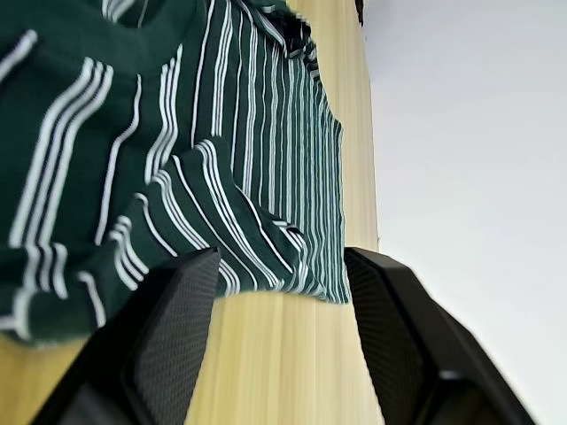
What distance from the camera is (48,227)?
3.38 inches

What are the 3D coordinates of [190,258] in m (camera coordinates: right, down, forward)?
(-0.029, 0.009, 0.082)

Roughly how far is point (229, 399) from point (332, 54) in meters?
0.57

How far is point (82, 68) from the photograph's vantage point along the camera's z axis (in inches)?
3.56

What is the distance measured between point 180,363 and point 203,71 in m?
0.17

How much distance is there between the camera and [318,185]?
0.38m

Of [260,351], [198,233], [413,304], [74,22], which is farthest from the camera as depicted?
[260,351]

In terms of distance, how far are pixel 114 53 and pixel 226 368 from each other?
0.578 feet

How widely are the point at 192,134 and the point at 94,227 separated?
0.08 metres

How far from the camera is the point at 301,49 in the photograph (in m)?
0.32

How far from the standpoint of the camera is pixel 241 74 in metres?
0.22

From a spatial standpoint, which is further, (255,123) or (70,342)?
(255,123)

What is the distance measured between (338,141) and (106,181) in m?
0.44

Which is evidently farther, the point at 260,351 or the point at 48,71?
the point at 260,351

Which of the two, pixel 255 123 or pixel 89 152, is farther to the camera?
pixel 255 123

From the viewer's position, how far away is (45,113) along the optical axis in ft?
0.27

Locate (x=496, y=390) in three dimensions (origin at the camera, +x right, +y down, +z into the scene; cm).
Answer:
(3.8, 2.9, 4.8)

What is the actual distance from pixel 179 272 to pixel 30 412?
0.07 metres

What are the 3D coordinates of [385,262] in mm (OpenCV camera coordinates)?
(30, 10, 80)

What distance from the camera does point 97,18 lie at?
3.89 inches

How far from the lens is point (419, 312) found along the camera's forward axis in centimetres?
6.2

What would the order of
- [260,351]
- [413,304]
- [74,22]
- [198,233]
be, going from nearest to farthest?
[413,304]
[74,22]
[198,233]
[260,351]

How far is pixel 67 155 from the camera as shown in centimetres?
9.2
